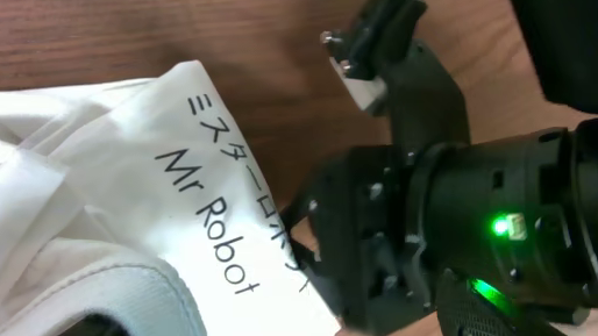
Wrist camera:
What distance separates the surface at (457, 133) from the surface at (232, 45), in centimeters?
About 16.3cm, straight-line.

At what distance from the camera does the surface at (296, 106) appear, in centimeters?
25.9cm.

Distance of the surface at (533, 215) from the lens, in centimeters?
I'd estimate 10.1cm.

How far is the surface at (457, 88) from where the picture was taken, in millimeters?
It's about 163mm away.

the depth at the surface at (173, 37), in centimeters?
Its depth is about 23.9cm.

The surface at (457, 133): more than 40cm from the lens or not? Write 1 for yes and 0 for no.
0

